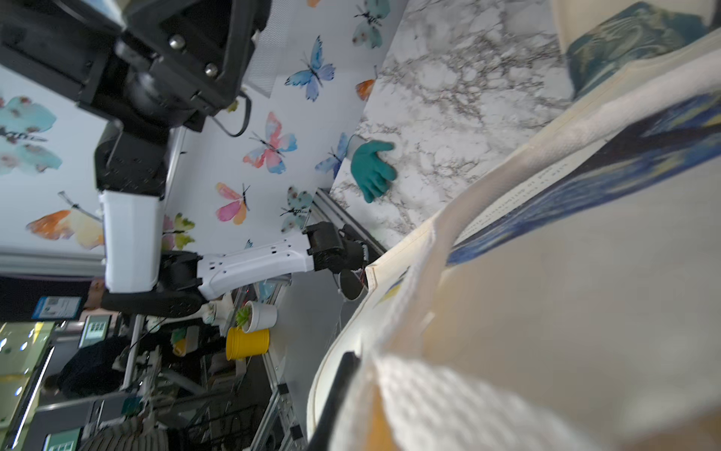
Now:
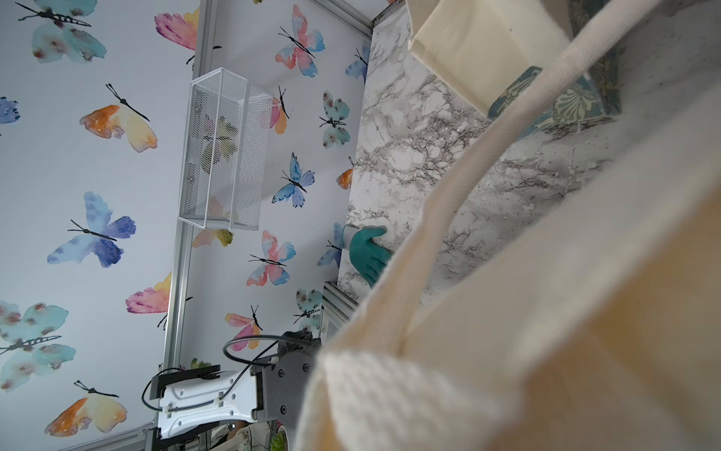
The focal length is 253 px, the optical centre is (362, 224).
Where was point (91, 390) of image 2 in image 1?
[75, 206]
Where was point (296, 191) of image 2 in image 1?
[312, 82]
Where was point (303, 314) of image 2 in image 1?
[290, 210]
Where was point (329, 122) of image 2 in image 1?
[365, 15]
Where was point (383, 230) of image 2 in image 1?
[391, 146]
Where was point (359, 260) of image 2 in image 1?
[359, 171]
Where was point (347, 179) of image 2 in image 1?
[366, 90]
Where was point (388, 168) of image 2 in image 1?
[415, 83]
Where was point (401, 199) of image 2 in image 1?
[420, 118]
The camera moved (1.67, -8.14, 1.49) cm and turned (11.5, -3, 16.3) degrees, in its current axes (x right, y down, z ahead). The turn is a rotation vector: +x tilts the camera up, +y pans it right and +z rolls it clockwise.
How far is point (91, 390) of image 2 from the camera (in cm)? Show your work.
In image 1: (75, 206)
Lens distortion: small, but non-square pixels can throw off triangulation
Depth: about 51.6 cm
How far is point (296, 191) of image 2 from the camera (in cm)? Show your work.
In image 1: (312, 82)
Lens distortion: small, but non-square pixels can throw off triangulation
Depth: about 72.2 cm
